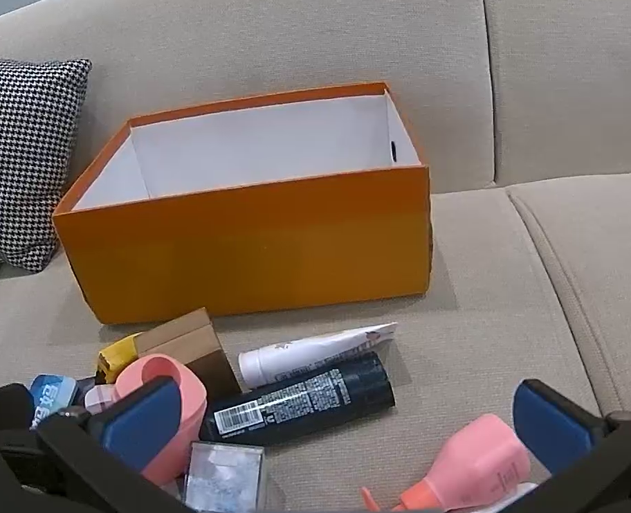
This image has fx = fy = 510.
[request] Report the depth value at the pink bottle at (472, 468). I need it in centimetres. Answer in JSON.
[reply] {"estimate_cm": 26.2}
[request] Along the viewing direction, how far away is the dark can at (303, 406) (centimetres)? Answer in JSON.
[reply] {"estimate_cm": 30.2}
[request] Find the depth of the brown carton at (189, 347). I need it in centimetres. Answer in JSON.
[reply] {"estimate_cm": 30.8}
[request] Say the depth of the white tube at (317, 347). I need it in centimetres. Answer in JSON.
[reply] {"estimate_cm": 31.4}
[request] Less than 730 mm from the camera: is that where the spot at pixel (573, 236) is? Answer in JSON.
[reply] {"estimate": true}
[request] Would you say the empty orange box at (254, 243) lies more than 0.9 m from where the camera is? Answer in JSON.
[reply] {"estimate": false}
